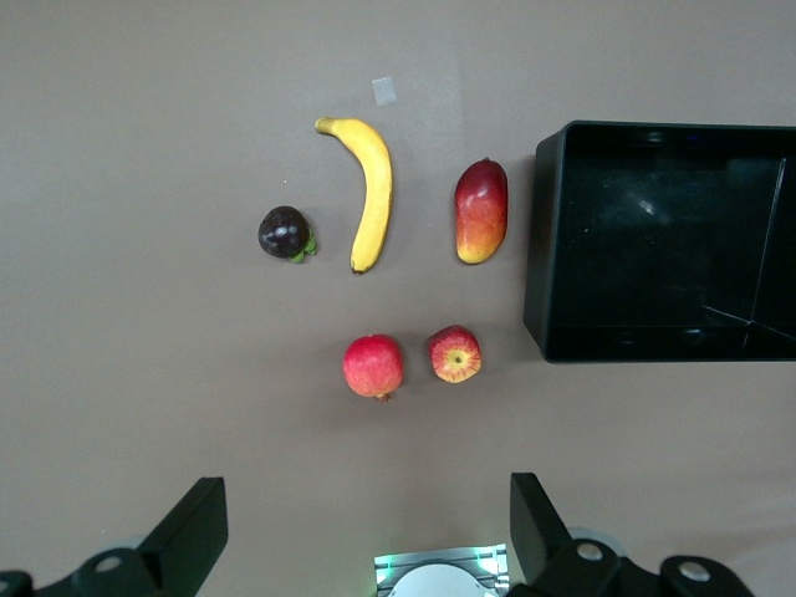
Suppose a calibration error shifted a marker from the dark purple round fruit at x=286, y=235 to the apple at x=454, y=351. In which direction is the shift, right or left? Right
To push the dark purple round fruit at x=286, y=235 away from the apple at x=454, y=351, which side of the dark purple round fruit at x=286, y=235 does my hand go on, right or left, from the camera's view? Right
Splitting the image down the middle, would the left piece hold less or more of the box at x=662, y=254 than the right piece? Less
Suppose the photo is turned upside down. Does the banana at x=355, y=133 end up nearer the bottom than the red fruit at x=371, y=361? Yes
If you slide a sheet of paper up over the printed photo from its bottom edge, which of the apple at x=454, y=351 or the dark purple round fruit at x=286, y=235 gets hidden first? The apple
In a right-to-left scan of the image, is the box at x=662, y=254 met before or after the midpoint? Before
